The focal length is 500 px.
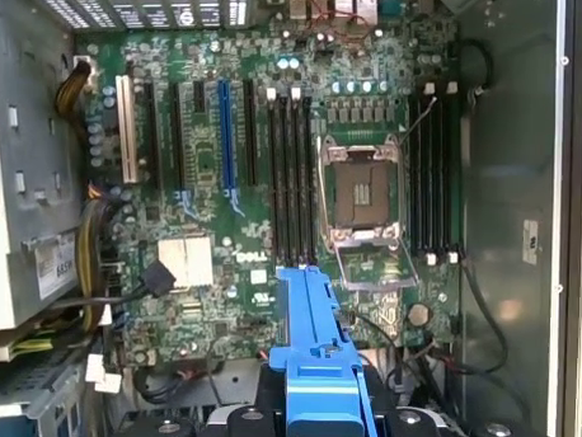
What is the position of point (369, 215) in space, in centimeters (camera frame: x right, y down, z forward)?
(7.0, -0.3, 45.1)

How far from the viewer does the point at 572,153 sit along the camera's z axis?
31.0cm

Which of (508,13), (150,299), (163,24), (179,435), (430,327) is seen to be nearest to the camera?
(179,435)

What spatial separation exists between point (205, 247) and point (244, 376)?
132 mm

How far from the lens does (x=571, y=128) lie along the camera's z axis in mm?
309

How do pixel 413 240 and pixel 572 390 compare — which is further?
pixel 413 240

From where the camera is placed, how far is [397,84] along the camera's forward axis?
446 millimetres

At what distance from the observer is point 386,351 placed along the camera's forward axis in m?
0.48

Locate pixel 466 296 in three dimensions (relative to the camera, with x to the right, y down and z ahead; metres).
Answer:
(0.161, 0.072, 0.457)

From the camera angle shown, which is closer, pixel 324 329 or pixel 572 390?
pixel 324 329

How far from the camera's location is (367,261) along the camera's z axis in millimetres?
458

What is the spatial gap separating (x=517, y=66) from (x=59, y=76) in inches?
13.30

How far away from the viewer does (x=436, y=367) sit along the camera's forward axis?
0.48m

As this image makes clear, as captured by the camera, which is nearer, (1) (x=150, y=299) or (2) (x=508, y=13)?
(2) (x=508, y=13)

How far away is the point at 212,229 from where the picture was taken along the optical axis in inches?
17.24

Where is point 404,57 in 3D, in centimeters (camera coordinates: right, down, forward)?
(9.9, -14.1, 44.6)

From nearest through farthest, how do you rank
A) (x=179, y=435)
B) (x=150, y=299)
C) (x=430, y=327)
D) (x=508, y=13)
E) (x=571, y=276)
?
(x=179, y=435) < (x=571, y=276) < (x=508, y=13) < (x=150, y=299) < (x=430, y=327)

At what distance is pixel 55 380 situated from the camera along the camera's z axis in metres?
0.35

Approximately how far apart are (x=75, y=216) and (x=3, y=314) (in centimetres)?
13.1

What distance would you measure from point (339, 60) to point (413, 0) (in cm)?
7.9

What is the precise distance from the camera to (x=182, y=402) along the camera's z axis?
0.44 metres

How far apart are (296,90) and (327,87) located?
35mm

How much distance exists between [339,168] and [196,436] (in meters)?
0.36
